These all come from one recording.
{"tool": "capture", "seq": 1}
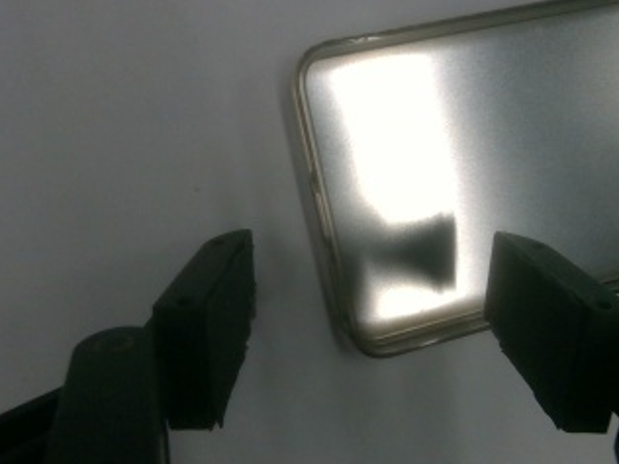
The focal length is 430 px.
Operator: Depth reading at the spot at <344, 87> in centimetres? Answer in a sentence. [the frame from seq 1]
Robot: The spot at <344, 87> sits about 10.8 cm away.
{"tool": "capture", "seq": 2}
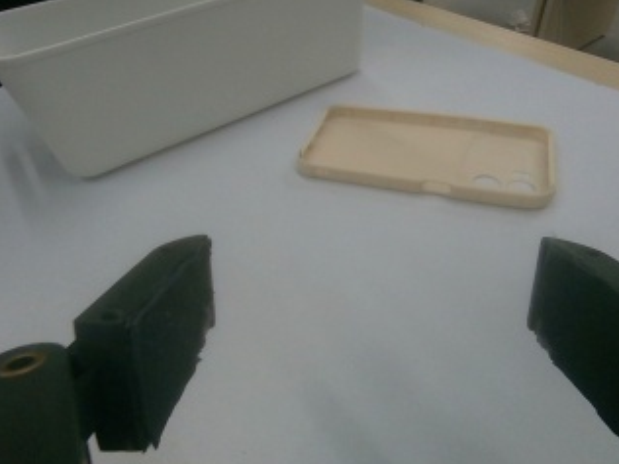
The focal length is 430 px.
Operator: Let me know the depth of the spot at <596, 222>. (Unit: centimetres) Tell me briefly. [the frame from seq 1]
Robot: 12.2 cm, roughly.
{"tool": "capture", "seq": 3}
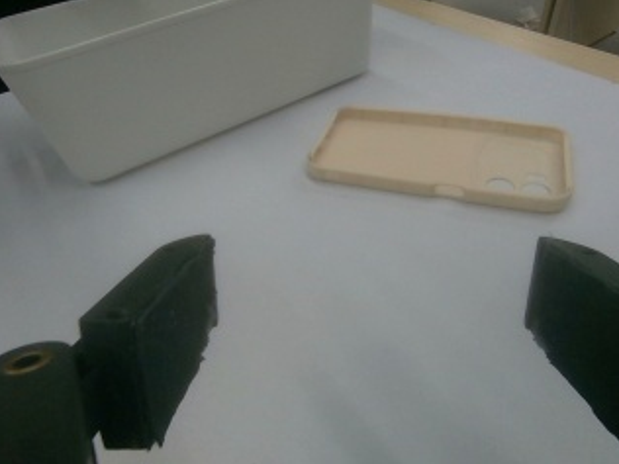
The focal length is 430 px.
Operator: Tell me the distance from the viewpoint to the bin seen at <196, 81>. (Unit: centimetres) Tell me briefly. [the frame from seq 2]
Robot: 30.8 cm from the camera.
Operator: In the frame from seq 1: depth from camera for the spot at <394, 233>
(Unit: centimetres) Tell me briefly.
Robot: 11.6 cm, roughly.
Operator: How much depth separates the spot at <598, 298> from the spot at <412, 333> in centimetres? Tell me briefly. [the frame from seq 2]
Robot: Around 12.9 cm, I think.
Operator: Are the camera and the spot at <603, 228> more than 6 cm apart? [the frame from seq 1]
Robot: yes
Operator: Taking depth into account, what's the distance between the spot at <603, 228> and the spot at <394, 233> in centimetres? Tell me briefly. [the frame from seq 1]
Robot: Somewhere around 6.5 cm.
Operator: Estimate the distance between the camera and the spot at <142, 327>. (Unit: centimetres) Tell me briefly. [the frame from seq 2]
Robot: Roughly 6.7 cm from the viewpoint.
